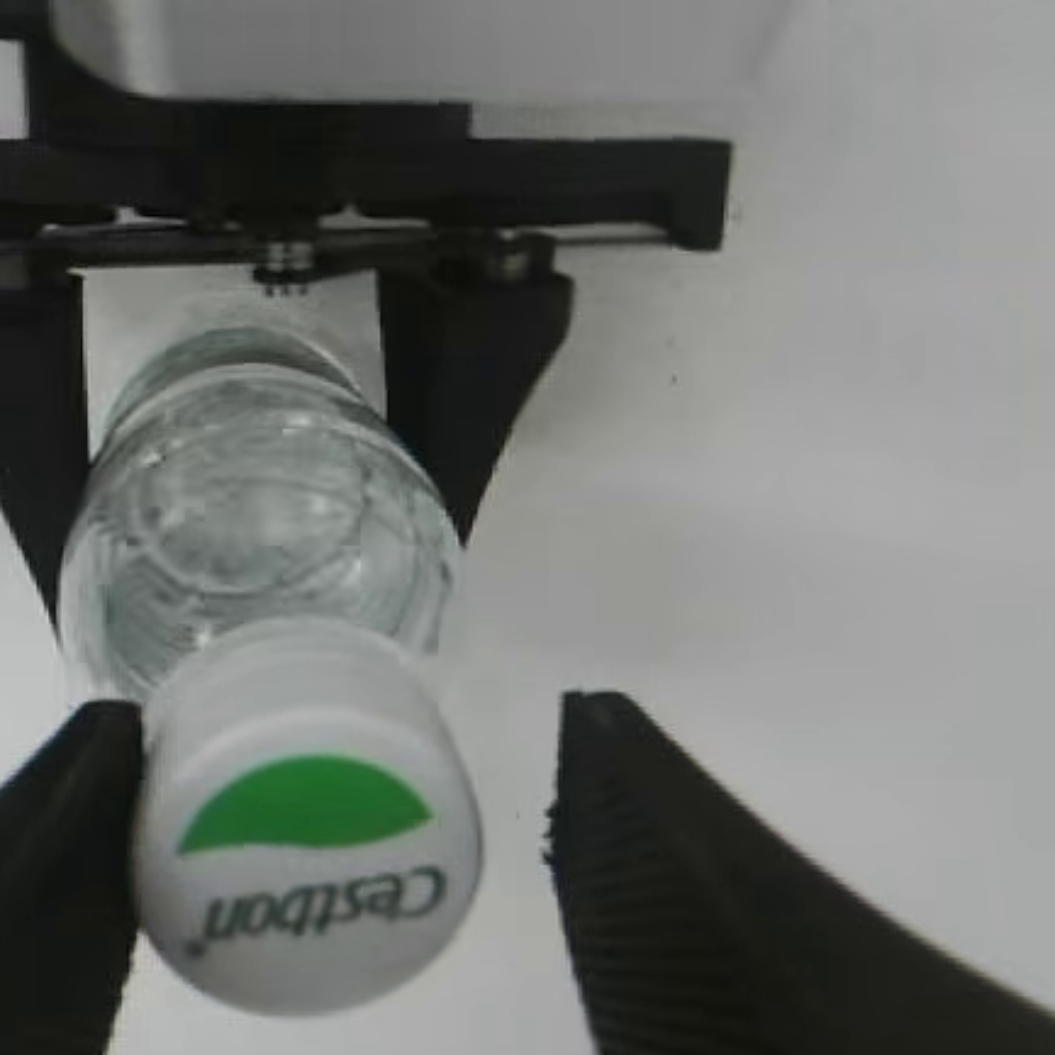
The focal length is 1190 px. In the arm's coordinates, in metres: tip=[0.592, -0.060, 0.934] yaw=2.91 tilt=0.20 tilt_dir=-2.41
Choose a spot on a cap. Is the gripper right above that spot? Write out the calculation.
Cap: pixel (300, 812)
Spot straight below the gripper: (355, 790)
Gap right in the picture ≈ -0.006 m
Gap up in the picture ≈ 0.004 m
Picture right, in the arm's axes = (cos(yaw), sin(yaw)) = (cos(2.91), sin(2.91)) = (-0.973, 0.230)
Picture up, in the arm's axes = (-sin(yaw), cos(yaw)) = (-0.230, -0.973)
Move = gap right × picture right + gap up × picture up = -0.006 × (-0.973, 0.230) + 0.004 × (-0.230, -0.973) = (0.005, -0.005) m
Goal = tip + move = (0.592, -0.060) + (0.005, -0.005) = (0.597, -0.065) m
Length of the move = √(0.005² + (-0.005)²) = 0.007 m
Lined up (within 0.02 m)? 0.007 < 0.02, so yes
